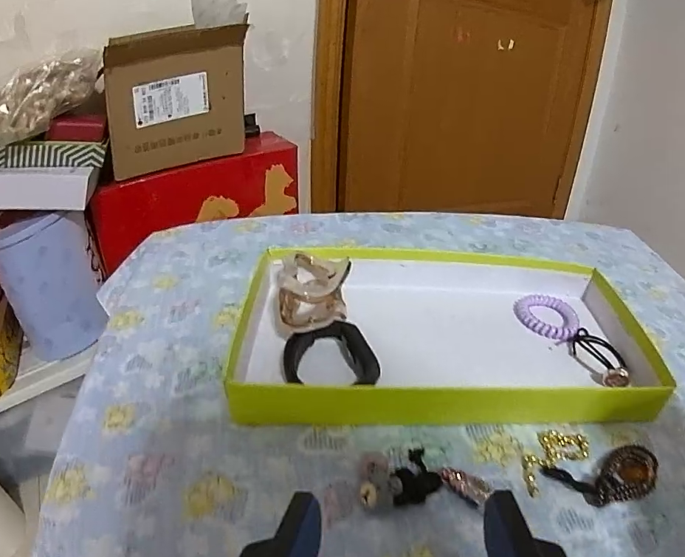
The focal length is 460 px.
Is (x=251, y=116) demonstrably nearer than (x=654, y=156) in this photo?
Yes

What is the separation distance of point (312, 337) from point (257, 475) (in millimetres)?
103

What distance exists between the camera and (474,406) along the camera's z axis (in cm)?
23.3

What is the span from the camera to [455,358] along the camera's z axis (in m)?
0.292

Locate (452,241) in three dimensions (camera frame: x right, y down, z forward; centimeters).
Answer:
(10.9, -4.0, 44.9)

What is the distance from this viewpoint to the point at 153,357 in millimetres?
297

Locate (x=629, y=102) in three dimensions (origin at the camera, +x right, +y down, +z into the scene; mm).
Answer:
(884, -637, 1189)

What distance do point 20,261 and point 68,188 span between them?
140 mm

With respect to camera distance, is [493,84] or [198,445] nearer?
[198,445]

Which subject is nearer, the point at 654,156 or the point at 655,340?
the point at 655,340

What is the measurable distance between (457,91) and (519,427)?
40.17 inches

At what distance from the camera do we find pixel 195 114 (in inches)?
29.16

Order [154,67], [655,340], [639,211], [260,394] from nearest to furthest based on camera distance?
[260,394]
[655,340]
[154,67]
[639,211]

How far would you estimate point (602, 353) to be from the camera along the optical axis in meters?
0.301

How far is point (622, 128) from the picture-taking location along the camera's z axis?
124.0 centimetres

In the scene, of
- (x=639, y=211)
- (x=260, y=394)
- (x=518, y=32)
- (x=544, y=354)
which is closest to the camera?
(x=260, y=394)

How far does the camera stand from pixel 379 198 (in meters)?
1.140

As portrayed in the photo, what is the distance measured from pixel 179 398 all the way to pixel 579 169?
152.6cm

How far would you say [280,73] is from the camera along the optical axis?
0.917m

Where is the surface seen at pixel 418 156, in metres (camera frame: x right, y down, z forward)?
(0.185, -0.319, 1.124)

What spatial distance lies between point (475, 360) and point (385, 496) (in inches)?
5.09

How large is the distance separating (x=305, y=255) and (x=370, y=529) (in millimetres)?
207

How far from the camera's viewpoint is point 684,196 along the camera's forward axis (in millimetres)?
1051
